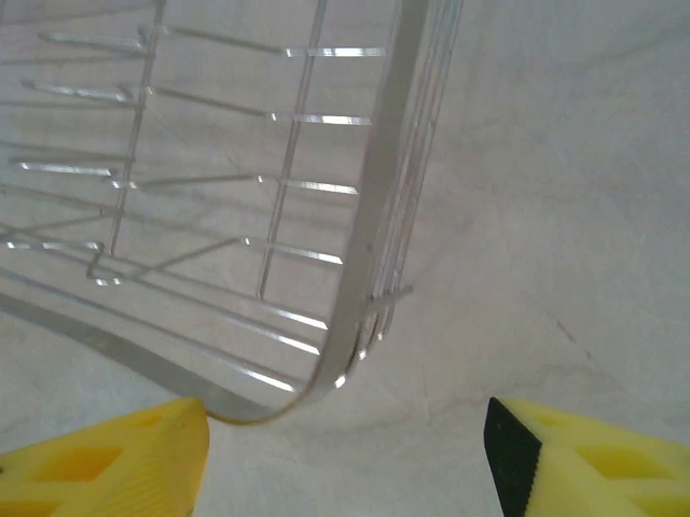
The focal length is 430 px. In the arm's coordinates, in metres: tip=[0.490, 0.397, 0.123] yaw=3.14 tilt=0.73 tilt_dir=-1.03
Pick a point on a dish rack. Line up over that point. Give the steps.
Dish rack: at (78, 201)
Spot straight below the gripper: (443, 370)
Gap right in the picture ≈ -0.252 m
Gap up in the picture ≈ 0.109 m
Picture right, in the arm's axes = (cos(yaw), sin(yaw)) = (cos(3.14), sin(3.14)) = (-1.000, 0.002)
Picture up, in the arm's axes = (-sin(yaw), cos(yaw)) = (-0.002, -1.000)
Move = gap right * picture right + gap up * picture up = -0.252 * (-1.000, 0.002) + 0.109 * (-0.002, -1.000) = (0.252, -0.110) m
New position = tip + move = (0.490, 0.397) + (0.252, -0.110) = (0.742, 0.287) m
Distance to move = sqrt(0.252^2 + (-0.110)^2) = 0.275 m
Lined up before the move (within 0.02 m)? 0.275 >= 0.02, so no
